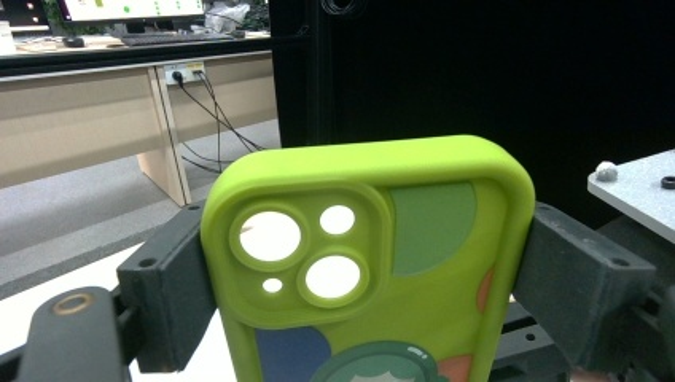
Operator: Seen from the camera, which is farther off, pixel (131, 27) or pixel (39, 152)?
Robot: Pixel (131, 27).
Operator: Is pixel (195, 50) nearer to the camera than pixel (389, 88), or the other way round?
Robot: Pixel (195, 50).
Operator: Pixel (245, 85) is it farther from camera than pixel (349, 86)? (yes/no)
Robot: Yes.
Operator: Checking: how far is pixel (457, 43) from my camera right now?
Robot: 1.01 m.
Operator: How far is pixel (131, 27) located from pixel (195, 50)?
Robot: 0.83 m.
